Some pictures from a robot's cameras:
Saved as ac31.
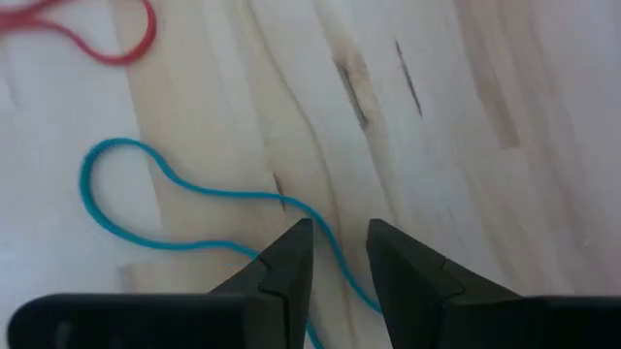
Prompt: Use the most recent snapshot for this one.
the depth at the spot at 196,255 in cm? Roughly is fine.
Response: About 11cm

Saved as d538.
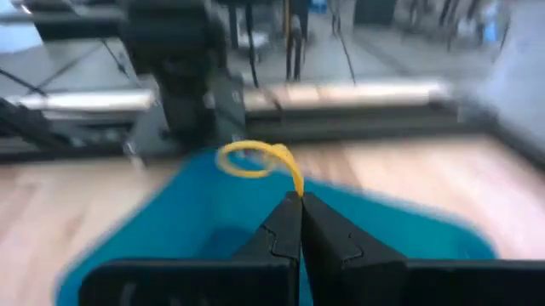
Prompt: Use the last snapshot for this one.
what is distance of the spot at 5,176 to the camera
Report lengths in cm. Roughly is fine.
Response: About 28cm

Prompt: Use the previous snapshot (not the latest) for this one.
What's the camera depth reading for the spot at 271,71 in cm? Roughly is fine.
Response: About 11cm

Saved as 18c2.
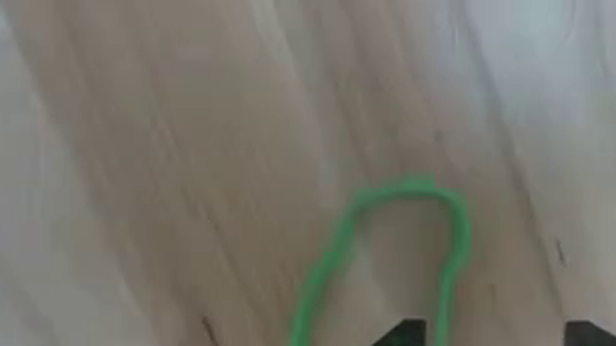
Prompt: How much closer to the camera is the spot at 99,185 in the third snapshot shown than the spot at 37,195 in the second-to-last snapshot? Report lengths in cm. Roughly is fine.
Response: 13cm

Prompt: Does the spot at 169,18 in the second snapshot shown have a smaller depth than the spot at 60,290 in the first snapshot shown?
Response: No

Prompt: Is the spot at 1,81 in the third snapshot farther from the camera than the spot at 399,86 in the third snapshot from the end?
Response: Yes

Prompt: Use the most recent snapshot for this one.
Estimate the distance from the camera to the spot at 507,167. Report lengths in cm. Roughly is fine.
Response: About 12cm

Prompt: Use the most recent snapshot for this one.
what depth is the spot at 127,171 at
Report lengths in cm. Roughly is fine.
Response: About 13cm

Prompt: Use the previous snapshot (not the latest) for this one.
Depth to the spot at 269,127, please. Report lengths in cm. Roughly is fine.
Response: About 34cm

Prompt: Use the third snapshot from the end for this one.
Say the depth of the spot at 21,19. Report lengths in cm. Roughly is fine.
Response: About 11cm

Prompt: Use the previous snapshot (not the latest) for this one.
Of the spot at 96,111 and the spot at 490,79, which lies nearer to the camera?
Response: The spot at 96,111

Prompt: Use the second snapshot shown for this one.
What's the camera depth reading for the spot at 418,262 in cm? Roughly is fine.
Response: About 4cm

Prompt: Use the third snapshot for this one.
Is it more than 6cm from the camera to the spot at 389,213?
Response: Yes

